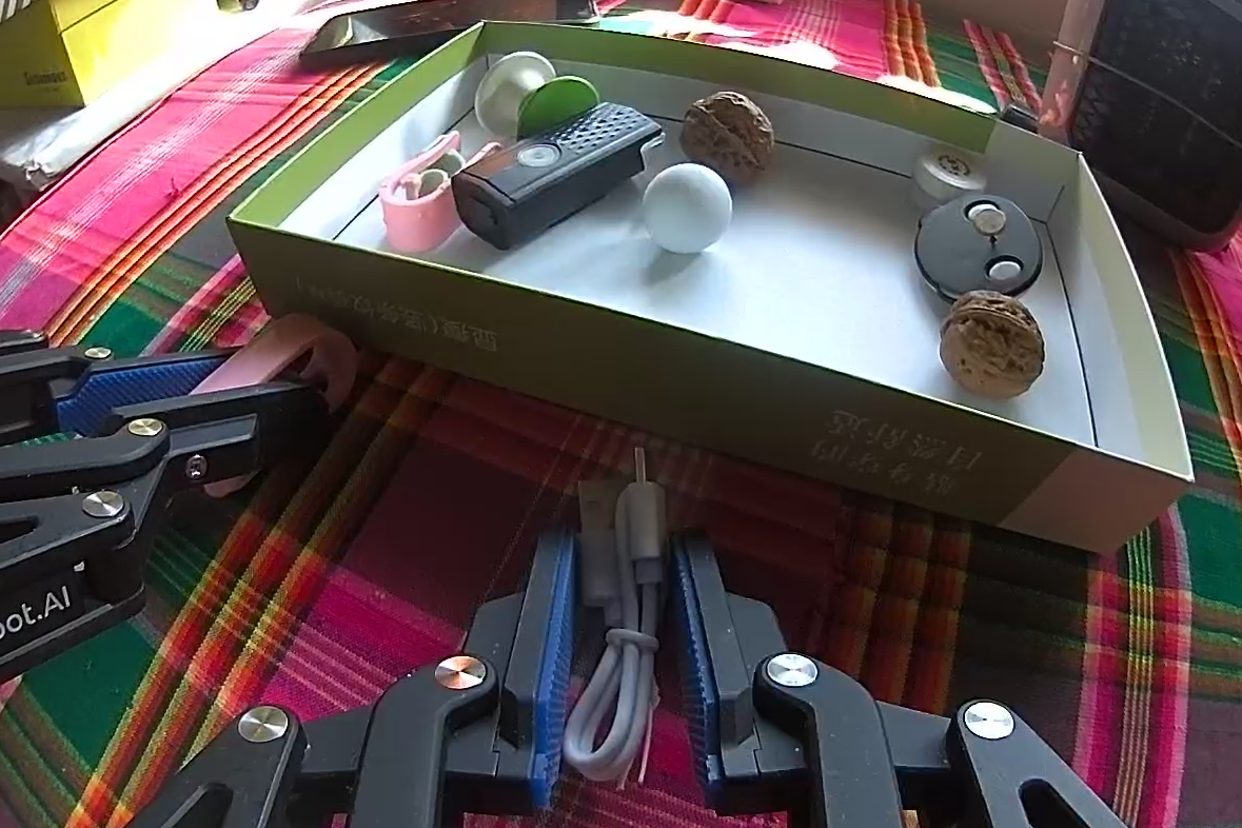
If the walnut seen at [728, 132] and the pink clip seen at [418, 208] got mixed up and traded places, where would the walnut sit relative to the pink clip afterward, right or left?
Left.
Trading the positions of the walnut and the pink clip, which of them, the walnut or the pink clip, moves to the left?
The walnut.
